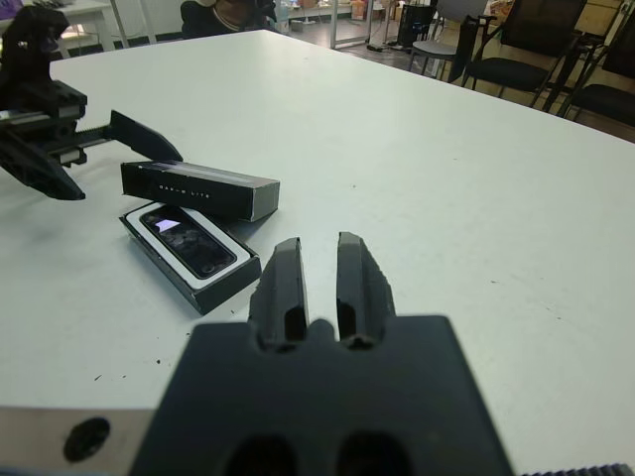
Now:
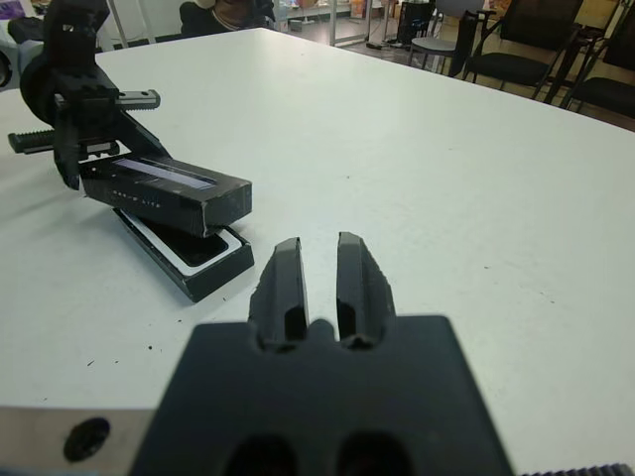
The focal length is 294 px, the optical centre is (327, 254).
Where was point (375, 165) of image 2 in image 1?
[380, 174]
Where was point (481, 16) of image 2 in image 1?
[482, 21]
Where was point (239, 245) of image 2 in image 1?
[248, 257]
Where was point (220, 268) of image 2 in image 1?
[229, 280]
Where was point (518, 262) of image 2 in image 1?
[523, 276]
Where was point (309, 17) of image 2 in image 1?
[310, 17]
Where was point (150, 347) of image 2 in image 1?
[158, 361]
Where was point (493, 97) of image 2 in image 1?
[492, 104]
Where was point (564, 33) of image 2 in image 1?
[564, 39]
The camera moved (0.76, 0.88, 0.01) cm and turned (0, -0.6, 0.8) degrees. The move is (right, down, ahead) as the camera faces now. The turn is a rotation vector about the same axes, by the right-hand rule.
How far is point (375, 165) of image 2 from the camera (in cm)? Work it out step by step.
Same point in image 1: (380, 174)
Lens distortion: small
Corrected for the turn = (380, 174) rotated by (0, 0.6, -0.8) degrees = (382, 173)
Parallax in y = 173 − 165 = 8 px, too small to triangulate
Depth by eye ≈ 31.5 cm
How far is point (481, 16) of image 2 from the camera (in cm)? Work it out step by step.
Same point in image 1: (482, 21)
Lens distortion: small
Corrected for the turn = (482, 21) rotated by (0, 0.6, -0.8) degrees = (483, 18)
Parallax in x = 483 − 481 = 2 px, too small to triangulate
Depth by eye ≈ 163.4 cm
